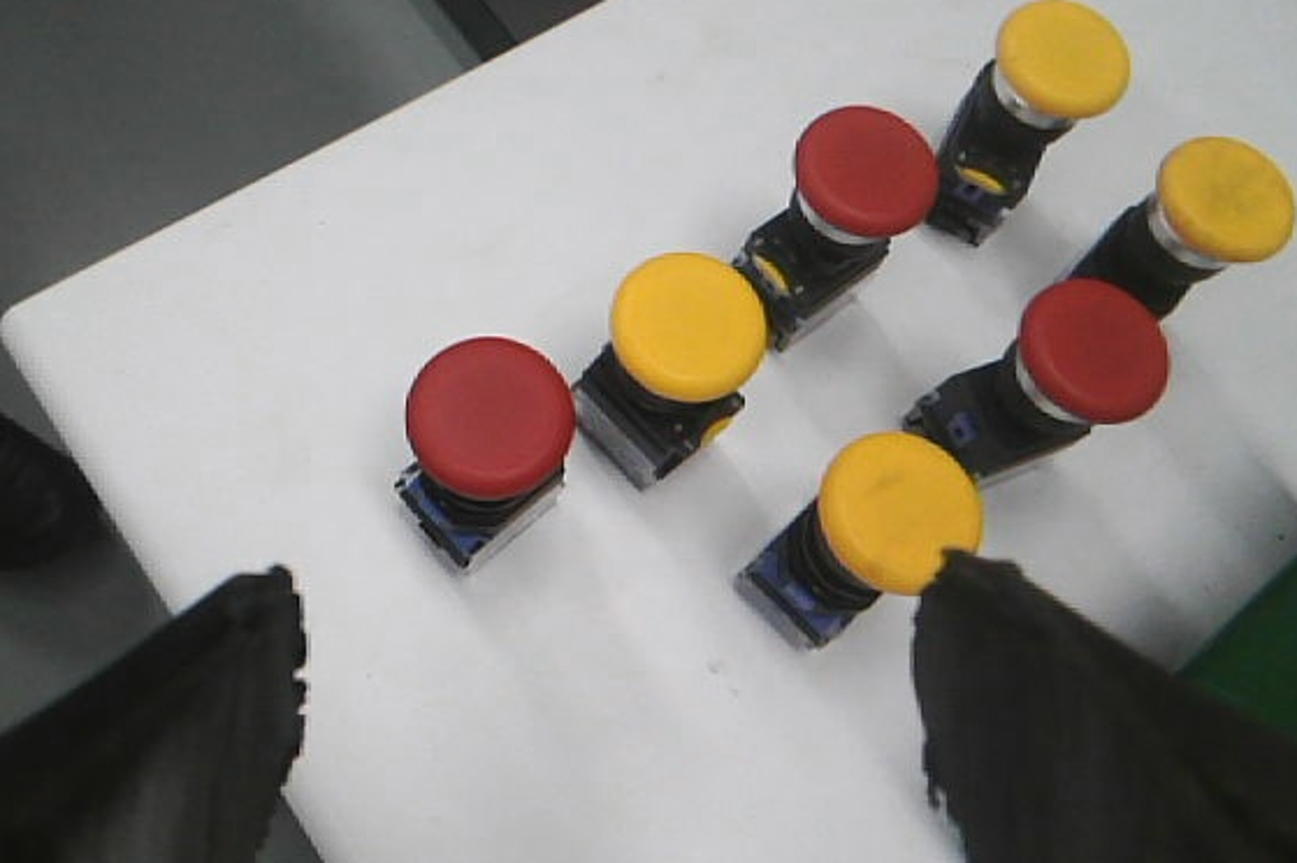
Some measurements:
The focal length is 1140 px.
After the yellow button at pixel (899,504) and the red button at pixel (493,418) trade places, the red button at pixel (493,418) ends up on which side of where it started in the image, left or right?
=> Right.
Cutting a strip off one side of this photo to lose the red button at pixel (493,418) but keep the yellow button at pixel (899,504), which side should I cut, left or right?
=> Left.
